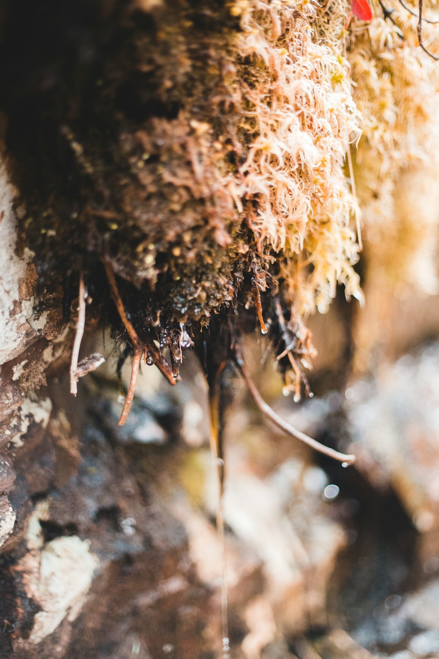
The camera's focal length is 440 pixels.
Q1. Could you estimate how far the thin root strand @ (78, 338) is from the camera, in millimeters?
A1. 157 millimeters

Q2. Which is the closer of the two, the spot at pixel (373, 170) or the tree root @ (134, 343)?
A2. the tree root @ (134, 343)

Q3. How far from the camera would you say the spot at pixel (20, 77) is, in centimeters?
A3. 12.5 centimeters

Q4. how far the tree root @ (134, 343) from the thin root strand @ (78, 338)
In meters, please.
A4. 0.024 meters

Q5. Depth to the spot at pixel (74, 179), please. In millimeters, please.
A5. 144 millimeters

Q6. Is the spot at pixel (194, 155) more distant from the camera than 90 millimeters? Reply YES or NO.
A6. YES

